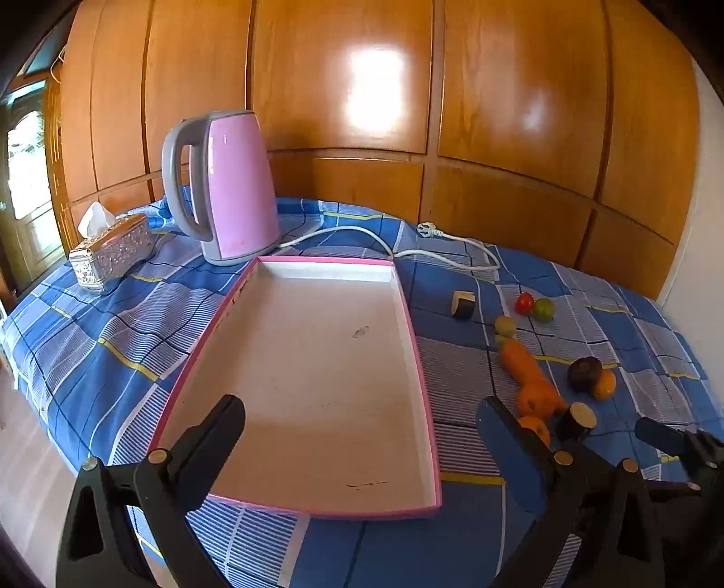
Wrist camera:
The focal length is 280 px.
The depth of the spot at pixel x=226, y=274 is 0.380 m.
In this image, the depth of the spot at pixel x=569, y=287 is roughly 0.409 m.
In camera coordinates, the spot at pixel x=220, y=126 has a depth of 0.284 m.
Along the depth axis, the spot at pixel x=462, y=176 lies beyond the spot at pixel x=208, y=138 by 0.183 m.
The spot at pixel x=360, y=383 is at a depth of 0.233 m.
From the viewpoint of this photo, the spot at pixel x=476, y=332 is 0.305 m away.
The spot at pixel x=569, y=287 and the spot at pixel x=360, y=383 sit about 0.443 m from each other.
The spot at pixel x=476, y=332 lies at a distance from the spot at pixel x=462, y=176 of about 0.339 m.
